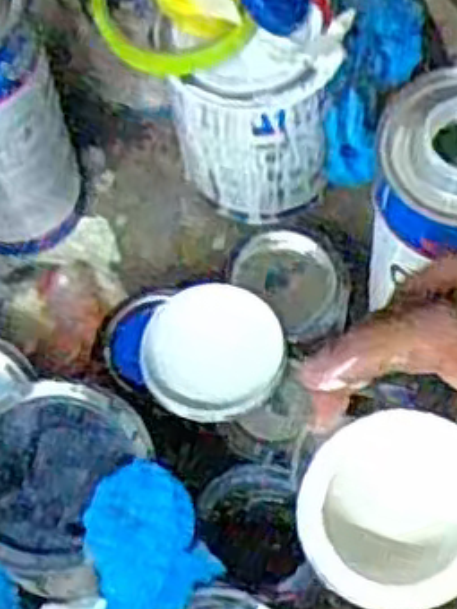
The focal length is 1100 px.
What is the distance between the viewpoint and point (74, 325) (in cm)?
68.1

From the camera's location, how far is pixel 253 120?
0.622 meters

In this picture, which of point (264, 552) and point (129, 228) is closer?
point (264, 552)

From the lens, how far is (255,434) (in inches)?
23.34

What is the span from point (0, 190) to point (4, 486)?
184 mm

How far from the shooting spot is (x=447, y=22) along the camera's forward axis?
787 mm

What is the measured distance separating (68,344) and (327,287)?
0.162 m

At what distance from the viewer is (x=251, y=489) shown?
58.5 centimetres

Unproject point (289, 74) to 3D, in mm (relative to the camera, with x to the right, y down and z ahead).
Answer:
(34, -123, 605)

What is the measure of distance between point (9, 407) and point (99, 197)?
21.4cm

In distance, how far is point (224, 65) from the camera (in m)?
0.613

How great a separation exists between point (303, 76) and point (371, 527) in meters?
0.268

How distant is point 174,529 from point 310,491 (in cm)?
14.2

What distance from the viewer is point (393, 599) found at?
394 millimetres

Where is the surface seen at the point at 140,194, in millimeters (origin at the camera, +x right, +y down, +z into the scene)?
(-56, -71, 741)

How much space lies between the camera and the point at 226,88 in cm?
61.0

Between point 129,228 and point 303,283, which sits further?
point 129,228

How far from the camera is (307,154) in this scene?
2.197 ft

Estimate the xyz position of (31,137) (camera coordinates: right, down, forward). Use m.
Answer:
(-0.107, -0.091, 0.631)

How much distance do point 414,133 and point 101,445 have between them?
0.731ft
